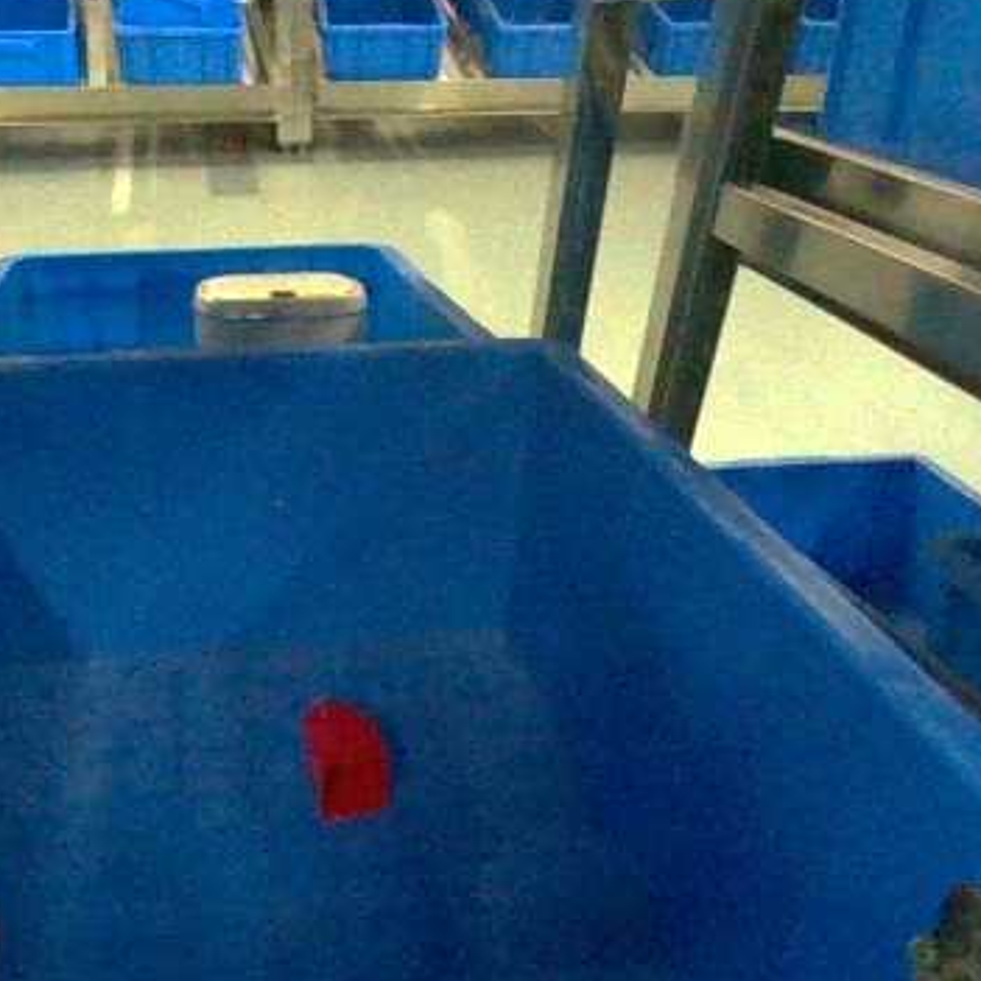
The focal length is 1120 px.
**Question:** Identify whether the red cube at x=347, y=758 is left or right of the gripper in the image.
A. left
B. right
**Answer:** A.

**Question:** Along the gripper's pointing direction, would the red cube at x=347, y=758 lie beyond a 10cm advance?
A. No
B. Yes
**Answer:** B.

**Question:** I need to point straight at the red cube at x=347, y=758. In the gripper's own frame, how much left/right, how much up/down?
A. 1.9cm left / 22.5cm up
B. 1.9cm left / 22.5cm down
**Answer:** B.

